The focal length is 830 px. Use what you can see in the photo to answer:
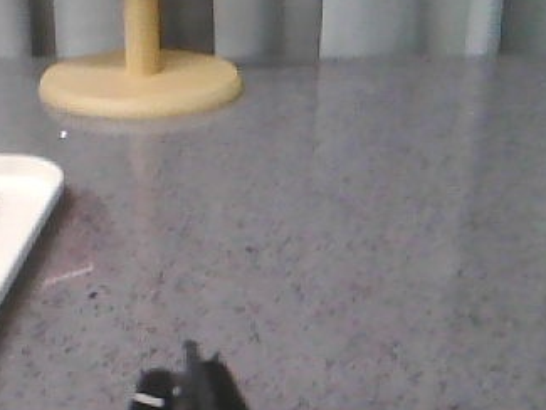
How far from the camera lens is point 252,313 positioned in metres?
0.321

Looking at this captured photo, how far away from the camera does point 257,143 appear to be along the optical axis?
50.5cm

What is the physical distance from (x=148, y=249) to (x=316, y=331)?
0.096 m

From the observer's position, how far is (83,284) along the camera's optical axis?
1.105 ft

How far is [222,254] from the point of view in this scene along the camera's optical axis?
0.366 meters

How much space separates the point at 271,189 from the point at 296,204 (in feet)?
0.076

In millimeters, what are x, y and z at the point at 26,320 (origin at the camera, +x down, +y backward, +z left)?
(45, -311, 95)

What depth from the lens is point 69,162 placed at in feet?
1.535

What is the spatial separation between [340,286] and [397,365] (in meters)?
0.057

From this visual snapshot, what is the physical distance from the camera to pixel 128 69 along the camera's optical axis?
0.606m

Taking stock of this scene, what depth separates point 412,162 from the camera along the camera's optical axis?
479 millimetres

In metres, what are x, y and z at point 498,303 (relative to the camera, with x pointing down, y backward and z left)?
(0.038, -0.336, -0.087)

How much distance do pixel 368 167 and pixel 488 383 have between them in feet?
0.666

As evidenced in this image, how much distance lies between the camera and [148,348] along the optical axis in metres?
0.296

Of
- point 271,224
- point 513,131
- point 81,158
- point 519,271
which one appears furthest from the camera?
point 513,131

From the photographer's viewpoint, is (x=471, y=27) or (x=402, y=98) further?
(x=471, y=27)

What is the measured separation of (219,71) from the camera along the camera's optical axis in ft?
2.026

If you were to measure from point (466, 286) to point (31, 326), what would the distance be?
0.175 metres

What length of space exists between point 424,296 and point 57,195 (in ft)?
0.594

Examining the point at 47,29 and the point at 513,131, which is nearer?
the point at 513,131

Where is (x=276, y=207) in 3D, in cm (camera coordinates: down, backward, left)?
(0.1, -41.7, -0.2)

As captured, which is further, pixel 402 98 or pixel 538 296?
pixel 402 98

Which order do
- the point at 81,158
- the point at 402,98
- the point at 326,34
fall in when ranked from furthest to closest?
the point at 326,34 → the point at 402,98 → the point at 81,158
